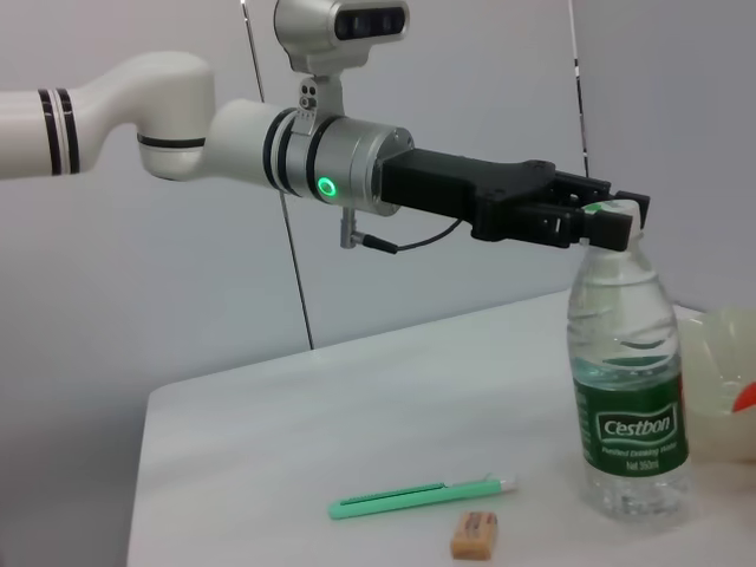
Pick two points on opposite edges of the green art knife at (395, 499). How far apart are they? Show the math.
True size ≈ 12.5 cm
Edge pixels: (328, 510), (511, 482)
Size in the image = √((511 − 328)² + (510 − 482)²) = 185 px
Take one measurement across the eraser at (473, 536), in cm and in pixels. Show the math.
True size ≈ 2.3 cm
Edge pixels: (454, 536), (494, 536)
Size in the image = 494 − 454 = 40 px
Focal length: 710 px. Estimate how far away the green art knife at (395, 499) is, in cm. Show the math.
Depth = focal length × true size / size in the image = 710 × 12.5 / 185 = 48.0 cm
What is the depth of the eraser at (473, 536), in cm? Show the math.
Depth = focal length × true size / size in the image = 710 × 2.3 / 40 = 40.8 cm
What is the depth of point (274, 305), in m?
0.873
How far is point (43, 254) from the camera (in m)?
0.790
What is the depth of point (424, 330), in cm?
89.3
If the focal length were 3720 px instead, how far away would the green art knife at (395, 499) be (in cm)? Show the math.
Depth = focal length × true size / size in the image = 3720 × 12.5 / 185 = 251.4 cm
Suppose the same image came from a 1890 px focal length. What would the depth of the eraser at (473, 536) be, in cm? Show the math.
Depth = focal length × true size / size in the image = 1890 × 2.3 / 40 = 108.7 cm
